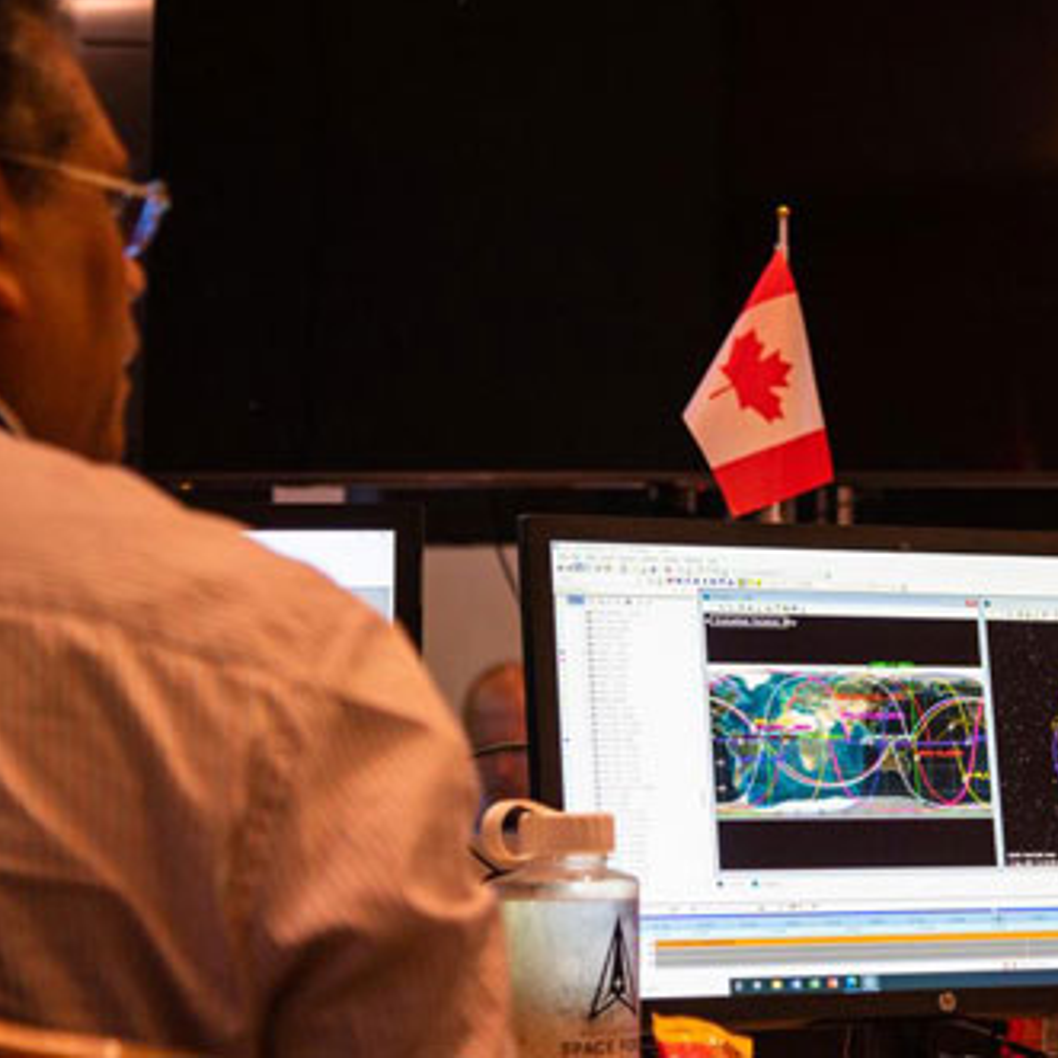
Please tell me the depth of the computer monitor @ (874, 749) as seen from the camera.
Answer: The computer monitor @ (874, 749) sits 259 cm from the camera.
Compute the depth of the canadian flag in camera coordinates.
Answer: In this image, the depth of the canadian flag is roughly 294 cm.
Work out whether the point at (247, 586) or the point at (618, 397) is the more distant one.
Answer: Measured from the camera, the farther of the point at (247, 586) and the point at (618, 397) is the point at (618, 397).
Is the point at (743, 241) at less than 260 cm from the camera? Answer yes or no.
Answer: no
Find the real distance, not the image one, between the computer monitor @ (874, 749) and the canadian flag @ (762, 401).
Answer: The distance of the computer monitor @ (874, 749) from the canadian flag @ (762, 401) is about 47 cm.
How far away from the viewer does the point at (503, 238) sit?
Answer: The z-distance from the camera to the point at (503, 238) is 360 cm.
